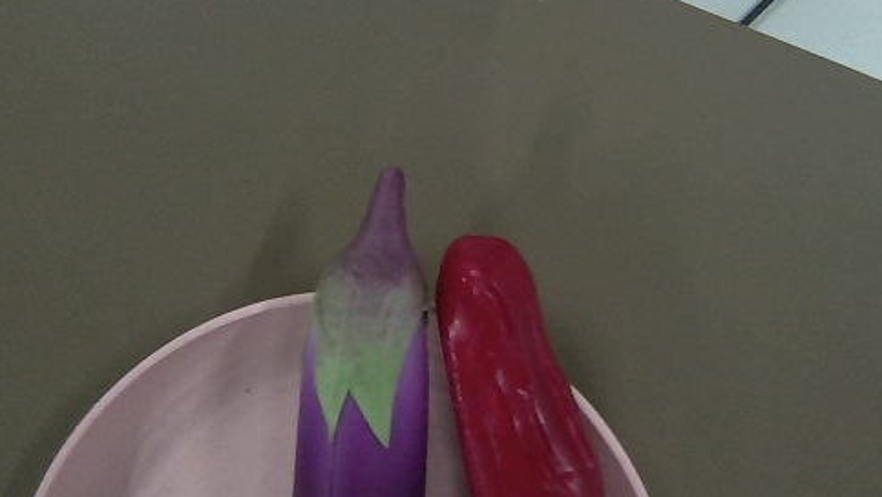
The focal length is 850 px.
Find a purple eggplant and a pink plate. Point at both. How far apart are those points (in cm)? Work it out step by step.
Purple eggplant: at (360, 466), depth ≈ 22.3 cm
Pink plate: at (174, 475), depth ≈ 27.6 cm
Difference across the image ≈ 7.0 cm
Depth difference = 27.6 − 22.3 = 5.3 cm
Straight-line distance = √(difference across the image² + depth difference²) = √(7.0² + 5.3²) = 8.8 cm
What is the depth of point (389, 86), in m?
0.30
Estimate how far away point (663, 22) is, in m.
0.30
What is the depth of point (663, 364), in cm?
28.2
